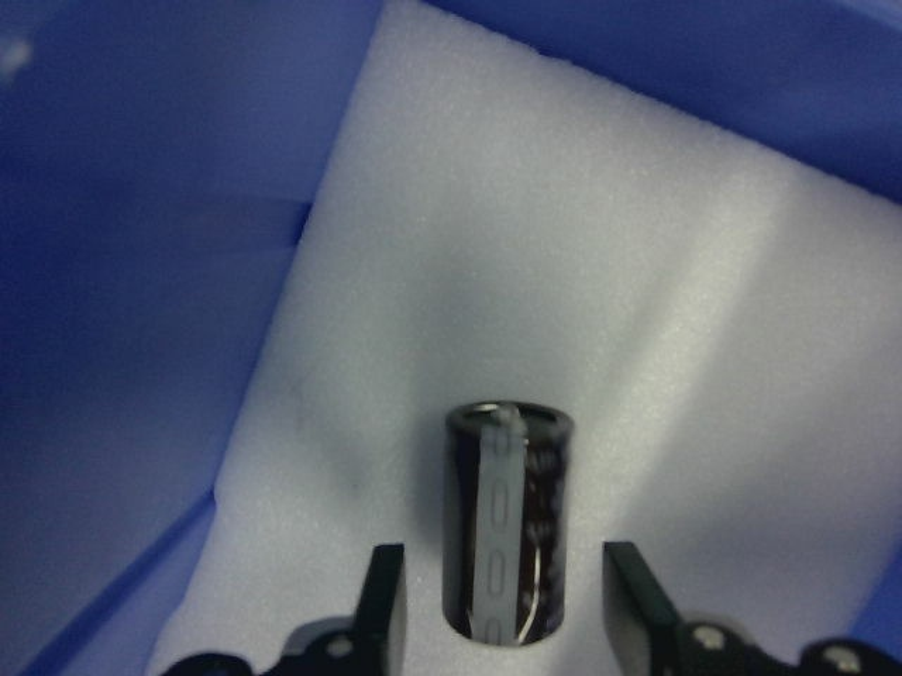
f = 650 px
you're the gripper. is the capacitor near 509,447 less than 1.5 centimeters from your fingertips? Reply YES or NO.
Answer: NO
